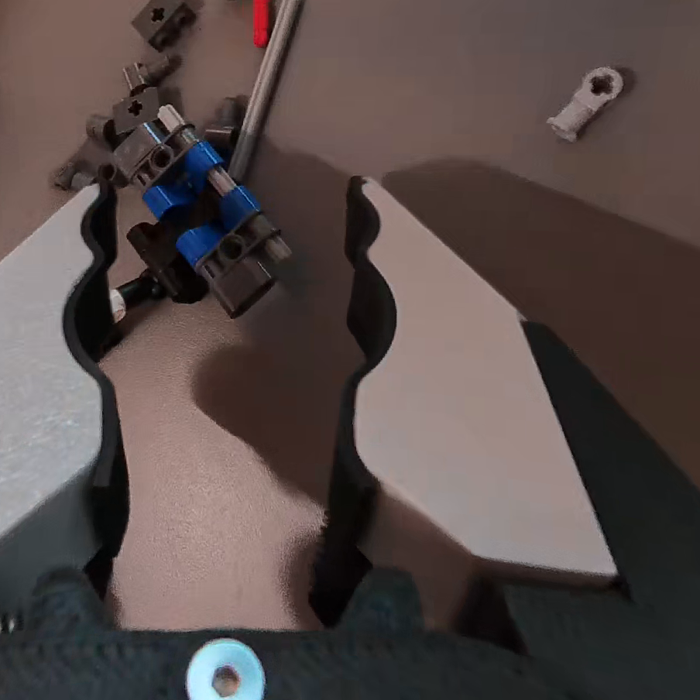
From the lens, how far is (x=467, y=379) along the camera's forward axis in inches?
3.47

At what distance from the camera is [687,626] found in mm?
68

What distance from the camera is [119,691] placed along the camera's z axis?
0.051 meters

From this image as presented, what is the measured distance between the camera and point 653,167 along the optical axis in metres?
0.148

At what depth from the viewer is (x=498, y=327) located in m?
0.096

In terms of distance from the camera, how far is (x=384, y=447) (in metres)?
0.078

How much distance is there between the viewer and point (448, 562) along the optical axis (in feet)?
0.229

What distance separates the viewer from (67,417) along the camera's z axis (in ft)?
0.242

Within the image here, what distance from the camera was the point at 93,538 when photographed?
7.3 centimetres
